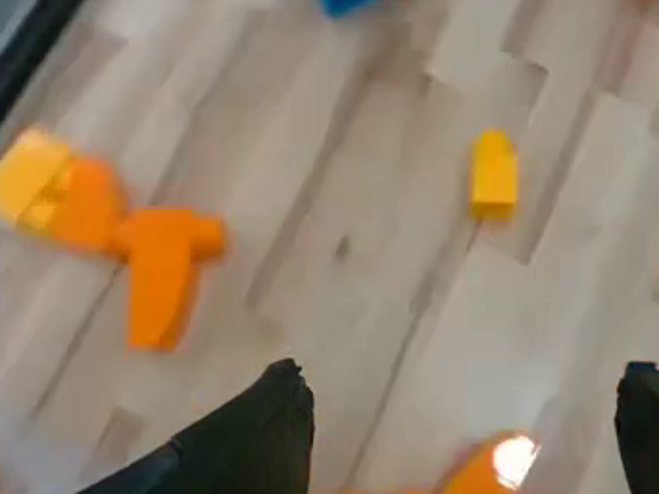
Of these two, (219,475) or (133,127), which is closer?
(219,475)

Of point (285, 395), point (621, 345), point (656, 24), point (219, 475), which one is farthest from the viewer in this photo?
point (656, 24)

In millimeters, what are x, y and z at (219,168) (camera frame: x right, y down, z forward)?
(-79, -58, 480)

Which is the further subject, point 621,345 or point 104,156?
point 104,156

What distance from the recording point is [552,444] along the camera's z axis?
1.302 ft

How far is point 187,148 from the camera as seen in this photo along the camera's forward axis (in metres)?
0.49

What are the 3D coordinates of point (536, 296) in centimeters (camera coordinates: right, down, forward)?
(14.8, 3.5, 42.6)

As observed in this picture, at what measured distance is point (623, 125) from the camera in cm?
45.6

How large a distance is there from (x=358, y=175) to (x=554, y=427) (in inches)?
8.95

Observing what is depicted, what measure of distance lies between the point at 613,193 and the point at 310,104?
0.24 metres

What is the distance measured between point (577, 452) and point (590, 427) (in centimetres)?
1.9

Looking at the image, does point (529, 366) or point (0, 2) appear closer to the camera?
point (529, 366)

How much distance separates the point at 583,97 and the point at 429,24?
0.13 metres

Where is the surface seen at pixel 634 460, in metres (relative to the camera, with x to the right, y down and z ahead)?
(0.048, 0.033, 0.090)

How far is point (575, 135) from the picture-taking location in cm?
45.8

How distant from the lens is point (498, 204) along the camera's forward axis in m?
0.42

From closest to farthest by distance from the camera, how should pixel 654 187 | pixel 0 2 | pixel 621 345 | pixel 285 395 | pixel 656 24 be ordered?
1. pixel 285 395
2. pixel 621 345
3. pixel 654 187
4. pixel 656 24
5. pixel 0 2

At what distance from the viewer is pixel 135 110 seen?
501mm

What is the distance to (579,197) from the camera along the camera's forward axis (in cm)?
44.4

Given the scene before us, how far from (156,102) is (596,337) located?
0.37 meters

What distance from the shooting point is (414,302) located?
0.43m

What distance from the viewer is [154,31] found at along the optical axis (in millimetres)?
519

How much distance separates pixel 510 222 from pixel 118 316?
0.941ft
